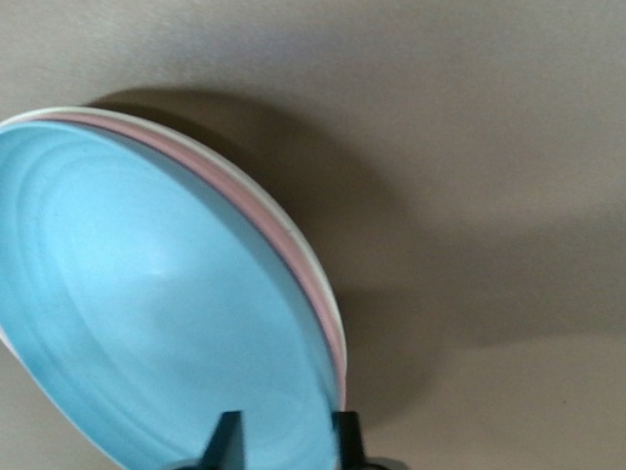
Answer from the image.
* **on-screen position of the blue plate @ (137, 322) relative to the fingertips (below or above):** Above.
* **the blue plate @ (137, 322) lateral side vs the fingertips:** Left.
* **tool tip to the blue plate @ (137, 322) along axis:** 75 mm.
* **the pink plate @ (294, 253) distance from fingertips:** 64 mm.
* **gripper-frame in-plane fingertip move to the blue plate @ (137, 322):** 80 mm left, then 22 mm up.
